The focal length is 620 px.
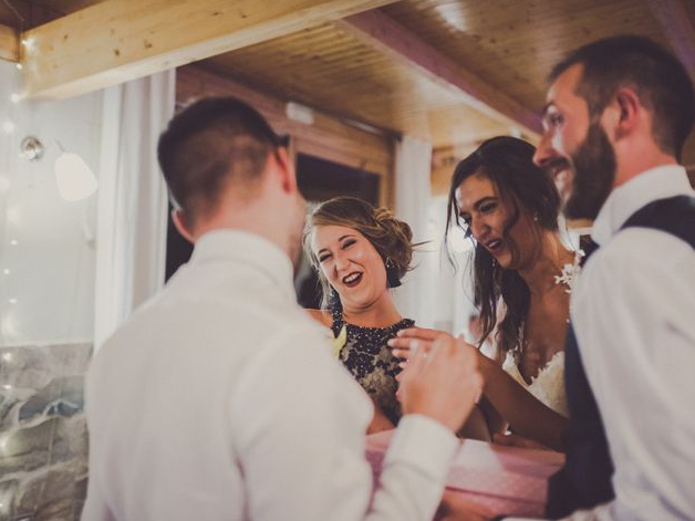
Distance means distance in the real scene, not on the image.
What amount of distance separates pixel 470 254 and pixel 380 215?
432mm

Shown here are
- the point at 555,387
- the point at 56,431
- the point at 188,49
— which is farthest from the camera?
the point at 56,431

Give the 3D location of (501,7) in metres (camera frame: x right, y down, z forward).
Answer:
(0.93, -1.53, 3.72)

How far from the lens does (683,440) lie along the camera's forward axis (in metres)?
0.87

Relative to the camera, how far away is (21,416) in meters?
3.42

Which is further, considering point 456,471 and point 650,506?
point 456,471

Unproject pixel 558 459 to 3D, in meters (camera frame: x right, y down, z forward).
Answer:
(0.46, 0.43, 1.35)

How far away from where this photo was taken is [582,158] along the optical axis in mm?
1107

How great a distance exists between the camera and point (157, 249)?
398cm

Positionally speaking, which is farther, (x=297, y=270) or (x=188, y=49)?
(x=188, y=49)

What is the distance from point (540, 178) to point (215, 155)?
4.54 ft

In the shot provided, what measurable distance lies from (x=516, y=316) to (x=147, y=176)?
8.82ft

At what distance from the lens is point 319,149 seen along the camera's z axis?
600 cm

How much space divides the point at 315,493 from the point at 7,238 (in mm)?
3190

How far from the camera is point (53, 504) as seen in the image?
352 centimetres

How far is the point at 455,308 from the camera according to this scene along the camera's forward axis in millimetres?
8055

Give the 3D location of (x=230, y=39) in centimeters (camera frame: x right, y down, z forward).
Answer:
(-54, -102, 283)

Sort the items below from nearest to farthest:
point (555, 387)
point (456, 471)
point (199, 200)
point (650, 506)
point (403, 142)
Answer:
point (650, 506) < point (199, 200) < point (456, 471) < point (555, 387) < point (403, 142)

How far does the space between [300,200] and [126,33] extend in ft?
8.20

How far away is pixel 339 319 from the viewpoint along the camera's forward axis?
258 cm

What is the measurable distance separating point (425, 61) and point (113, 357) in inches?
145

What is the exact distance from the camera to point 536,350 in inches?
83.7
